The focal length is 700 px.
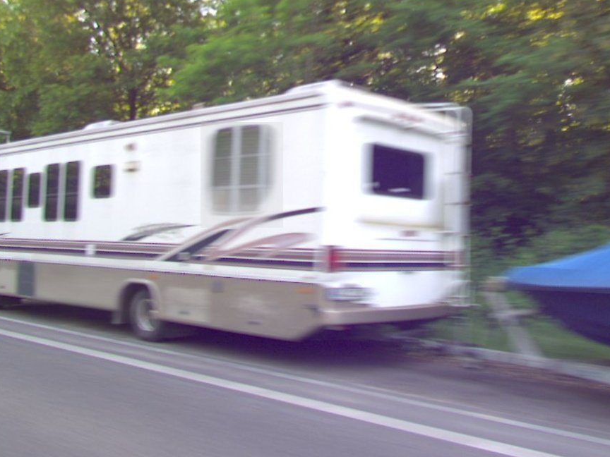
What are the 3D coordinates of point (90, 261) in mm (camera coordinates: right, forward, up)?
(-3233, 10924, -481)

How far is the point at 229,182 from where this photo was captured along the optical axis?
28.9 feet

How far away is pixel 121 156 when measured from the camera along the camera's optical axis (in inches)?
413

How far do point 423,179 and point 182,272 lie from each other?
3352 mm

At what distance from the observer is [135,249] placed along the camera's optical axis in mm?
10199

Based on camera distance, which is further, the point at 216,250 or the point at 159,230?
the point at 159,230

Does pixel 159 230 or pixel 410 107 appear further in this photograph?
pixel 159 230

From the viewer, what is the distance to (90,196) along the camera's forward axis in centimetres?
1105

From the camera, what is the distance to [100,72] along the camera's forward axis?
2551cm

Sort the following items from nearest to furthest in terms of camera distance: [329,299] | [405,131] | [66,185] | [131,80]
[329,299] → [405,131] → [66,185] → [131,80]

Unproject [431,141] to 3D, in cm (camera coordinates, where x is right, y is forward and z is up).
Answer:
(161, 883, 108)

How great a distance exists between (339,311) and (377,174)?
1.71 meters

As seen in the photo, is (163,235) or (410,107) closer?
(410,107)

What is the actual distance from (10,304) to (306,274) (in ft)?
28.0

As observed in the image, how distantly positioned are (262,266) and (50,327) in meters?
5.22

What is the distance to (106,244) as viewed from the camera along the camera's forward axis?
10603mm

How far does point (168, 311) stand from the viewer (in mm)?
9467

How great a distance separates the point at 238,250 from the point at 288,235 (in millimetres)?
880

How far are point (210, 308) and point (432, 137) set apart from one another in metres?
3.49

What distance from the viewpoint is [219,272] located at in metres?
8.75

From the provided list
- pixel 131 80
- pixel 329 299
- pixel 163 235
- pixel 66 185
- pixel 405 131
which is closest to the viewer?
pixel 329 299

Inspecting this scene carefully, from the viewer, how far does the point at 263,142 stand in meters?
8.21

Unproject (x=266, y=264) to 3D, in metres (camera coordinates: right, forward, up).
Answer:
(-0.43, 8.14, -0.41)
